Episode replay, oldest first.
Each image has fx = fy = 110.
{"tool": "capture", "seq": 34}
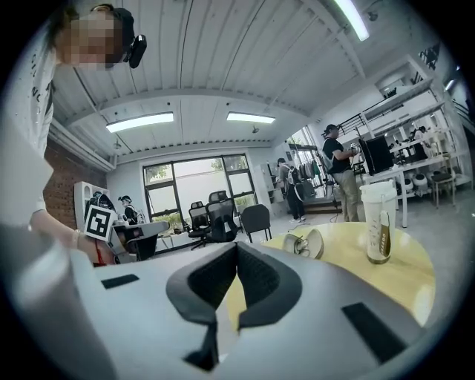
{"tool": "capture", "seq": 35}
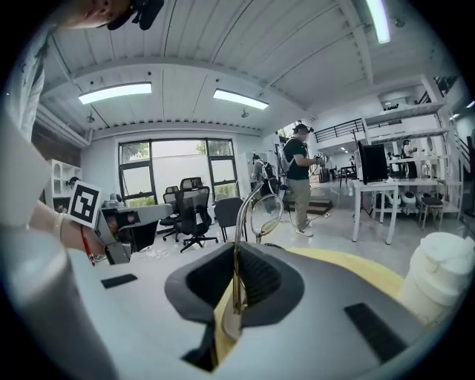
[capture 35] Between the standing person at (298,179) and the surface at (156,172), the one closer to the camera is the standing person at (298,179).
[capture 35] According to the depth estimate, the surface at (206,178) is 3.4m from the camera.
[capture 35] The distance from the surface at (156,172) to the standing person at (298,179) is 3.3m.
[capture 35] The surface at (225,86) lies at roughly 1.7m from the camera.
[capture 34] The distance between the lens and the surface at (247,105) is 2.1m.
